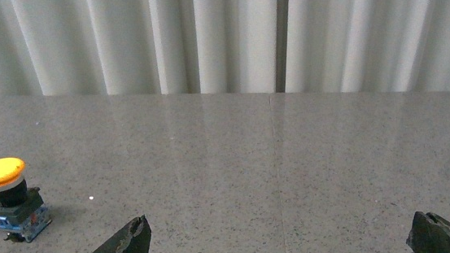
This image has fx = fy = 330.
The gripper needs to line up with the yellow button; what side-to-side move does that take? That's 22.1 cm to the left.
What forward advance puts the fingertips level with the yellow button? It's 15.9 cm.
